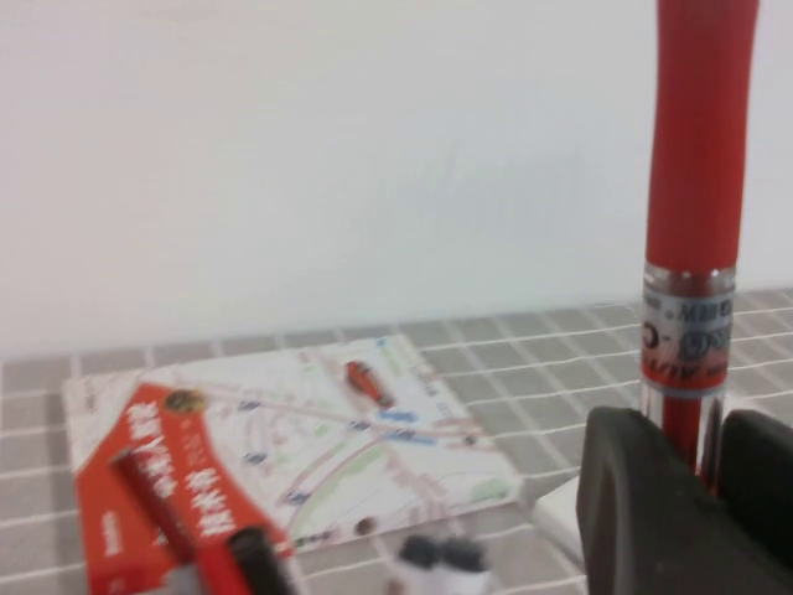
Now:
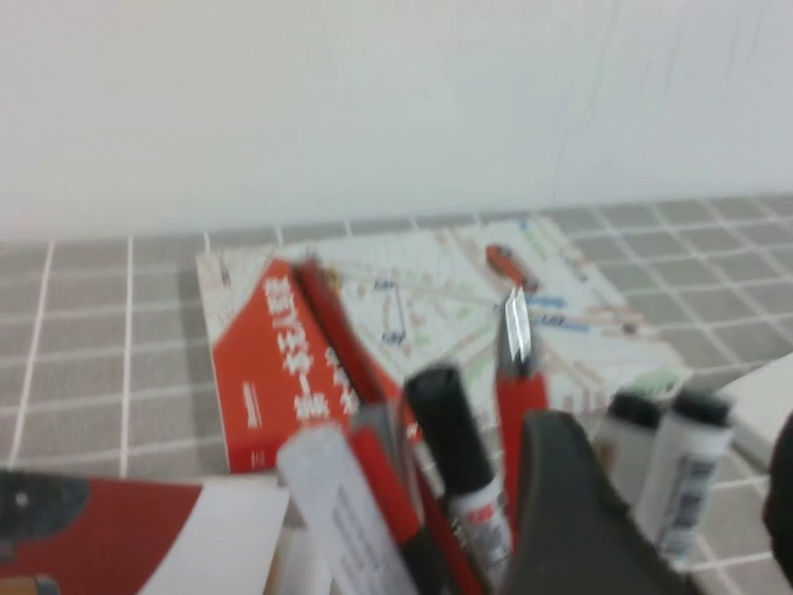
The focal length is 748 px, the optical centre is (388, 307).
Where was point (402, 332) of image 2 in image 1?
[263, 453]
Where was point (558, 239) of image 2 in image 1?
[412, 355]
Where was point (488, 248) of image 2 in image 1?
[348, 365]
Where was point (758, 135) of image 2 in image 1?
[586, 256]
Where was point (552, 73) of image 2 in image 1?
[403, 207]
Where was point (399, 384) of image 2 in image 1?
[258, 506]
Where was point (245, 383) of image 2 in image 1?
[107, 511]
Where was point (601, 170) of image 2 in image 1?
[453, 287]
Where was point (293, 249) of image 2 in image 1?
[160, 372]
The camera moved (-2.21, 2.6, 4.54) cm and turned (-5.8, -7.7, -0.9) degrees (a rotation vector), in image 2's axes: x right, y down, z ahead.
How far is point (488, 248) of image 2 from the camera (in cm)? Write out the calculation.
In image 1: (348, 365)
Lens distortion: small
Without the rotation = (348, 365) rotated by (5.8, 7.7, 0.9) degrees = (448, 289)
Shift in y = 289 - 248 = 41 px
Pixels from centre = 289 - 307 = -18 px
Depth = (focal length · move down - pixels from centre · move ahead) / shift = (748 · 2.6 - (-18) · 4.54) / 41 = (1944.8 - (-81.72)) / 41 = 2026.52 / 41 = 49.4 cm
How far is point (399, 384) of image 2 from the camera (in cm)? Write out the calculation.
In image 1: (258, 506)
Lens distortion: small
Without the rotation = (258, 506) rotated by (5.8, 7.7, 0.9) degrees = (359, 423)
Shift in x = 359 - 399 = -40 px
Pixels from centre = 359 - 388 = -29 px
Depth = (focal length · move right - pixels from centre · move ahead) / shift = (748 · (-2.21) - (-29) · 4.54) / (-40) = (-1653.08 - (-131.66)) / (-40) = -1521.42 / (-40) = 38.0 cm
